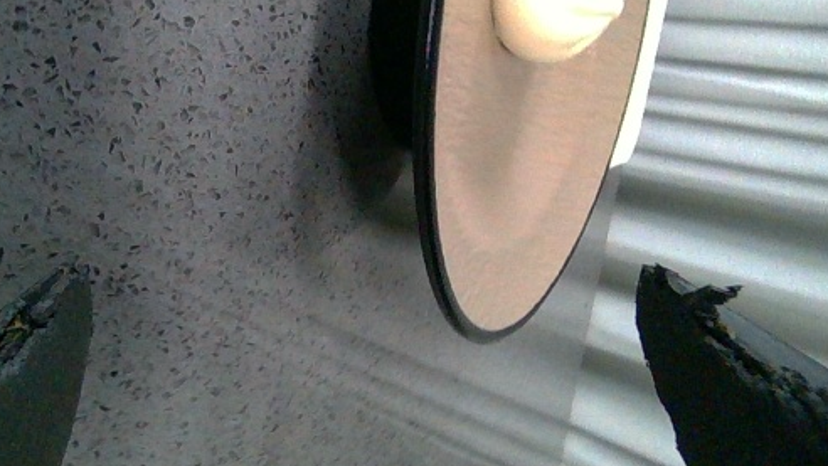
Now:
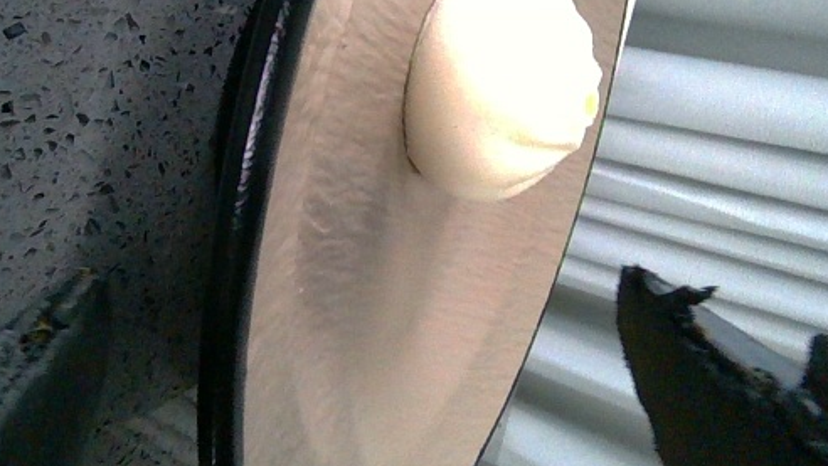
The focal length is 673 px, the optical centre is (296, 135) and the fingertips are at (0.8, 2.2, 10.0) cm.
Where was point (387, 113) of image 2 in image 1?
[481, 2]
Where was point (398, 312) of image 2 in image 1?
[499, 150]
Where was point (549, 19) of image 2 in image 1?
out of view
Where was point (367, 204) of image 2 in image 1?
[471, 66]
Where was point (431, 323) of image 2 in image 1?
[521, 166]
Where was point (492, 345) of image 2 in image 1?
[570, 186]
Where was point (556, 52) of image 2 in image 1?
out of view
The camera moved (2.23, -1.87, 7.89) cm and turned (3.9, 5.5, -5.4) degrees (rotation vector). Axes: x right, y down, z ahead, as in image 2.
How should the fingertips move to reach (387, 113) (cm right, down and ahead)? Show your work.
Same point in image 1: (481, 2)
Lens distortion: small
Without the rotation = (481, 2) rotated by (-3.9, -5.5, 5.4) degrees = (421, 66)
Shift in y = 66 - 113 = -47 px
Pixels from centre = 66 - 135 = -69 px
Depth = (focal length * move down - pixels from centre * move ahead) / shift = (673 * (-1.87) - (-69) * 7.89) / (-47) = (-1258.51 - (-544.41)) / (-47) = -714.1 / (-47) = 15.2 cm
Right of the camera = (x - centre x) * depth / focal length = (387 - 296) * 15.2 / 673 = 2.1 cm
Down from the camera = (y - centre y) * depth / focal length = (113 - 135) * 15.2 / 673 = -0.5 cm
Offset = (right, down, depth) - fingertips = (2.1, -0.5, 15.2) - (0.8, 2.2, 10.0) = (1.3, -2.7, 5.2) cm
Is that point where the fingertips would close? no
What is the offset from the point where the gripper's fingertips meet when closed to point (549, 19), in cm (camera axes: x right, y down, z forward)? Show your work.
Same point in image 1: out of view, so can't triangulate
Estimated depth ~ 15.2 cm
Right of the camera = (x - centre x) * depth / focal length = (549 - 296) * 15.2 / 673 = 5.7 cm
Down from the camera = (y - centre y) * depth / focal length = (19 - 135) * 15.2 / 673 = -2.6 cm
Offset = (right, down, depth) - fingertips = (5.7, -2.6, 15.2) - (0.8, 2.2, 10.0) = (4.9, -4.8, 5.2) cm
Is that point where the fingertips would close? no
